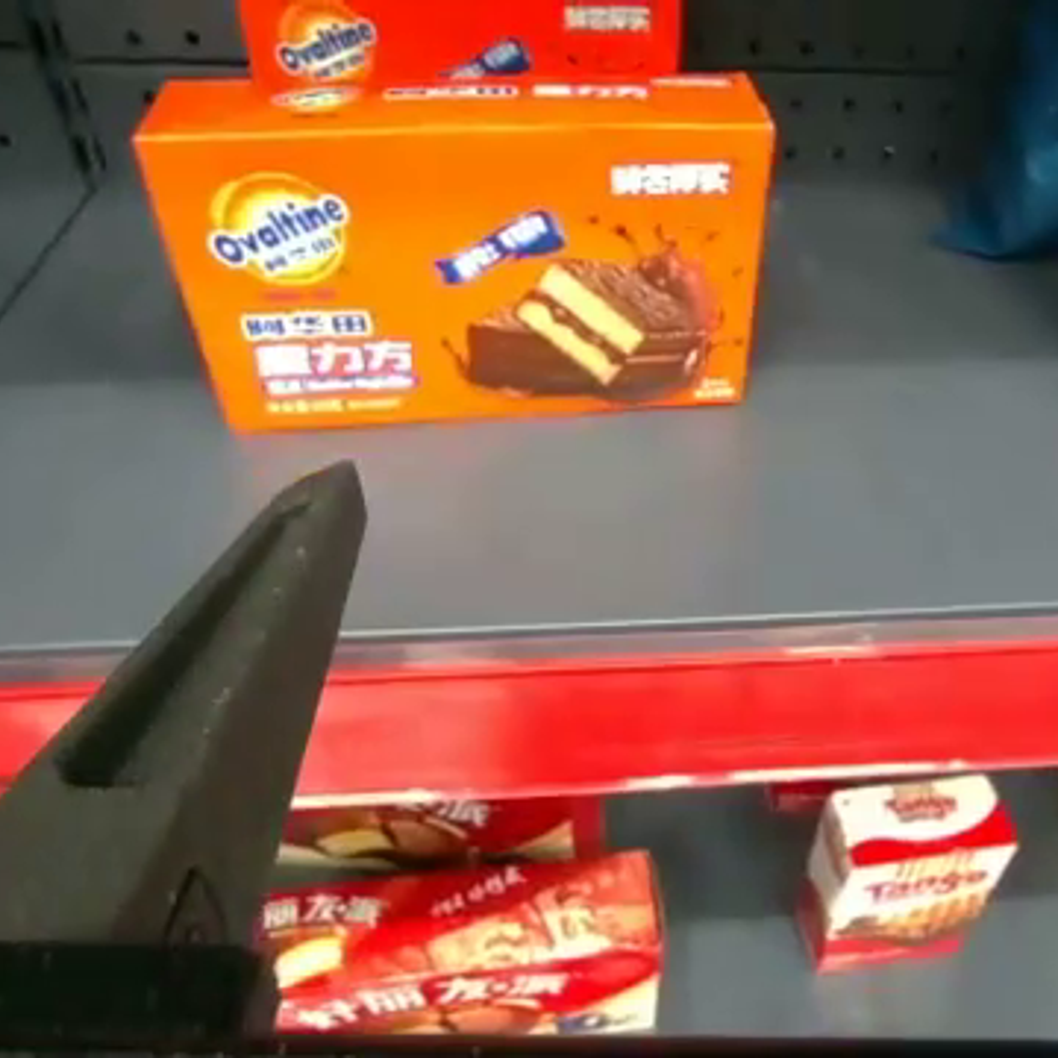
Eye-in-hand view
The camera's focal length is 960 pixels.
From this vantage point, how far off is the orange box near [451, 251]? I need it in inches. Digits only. 11.3
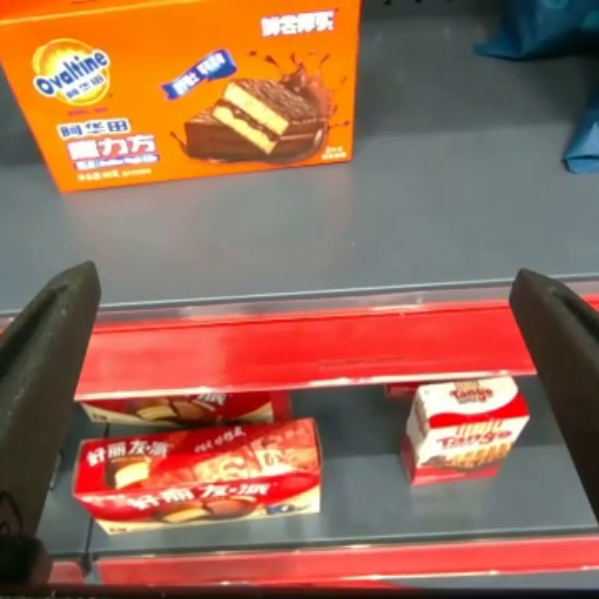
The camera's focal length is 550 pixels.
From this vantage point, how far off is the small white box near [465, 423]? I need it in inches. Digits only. 20.8
